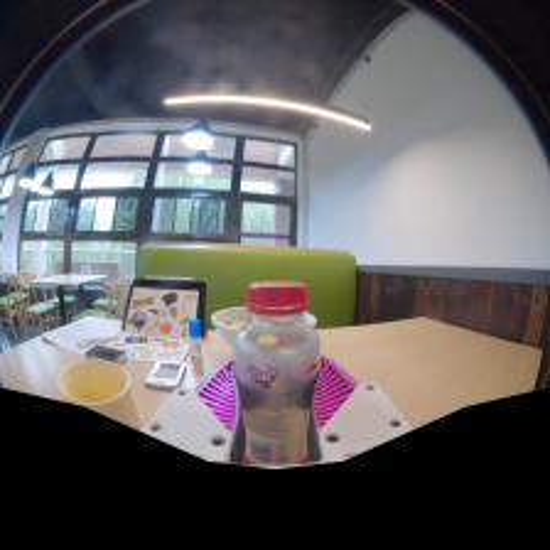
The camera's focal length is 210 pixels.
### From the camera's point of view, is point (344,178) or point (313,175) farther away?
Point (313,175)

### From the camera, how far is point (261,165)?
About 3.22 meters

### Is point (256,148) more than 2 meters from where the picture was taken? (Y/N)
Y

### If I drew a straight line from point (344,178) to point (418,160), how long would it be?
About 1.10 meters

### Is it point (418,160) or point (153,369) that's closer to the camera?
Point (153,369)

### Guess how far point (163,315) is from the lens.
About 0.57 meters

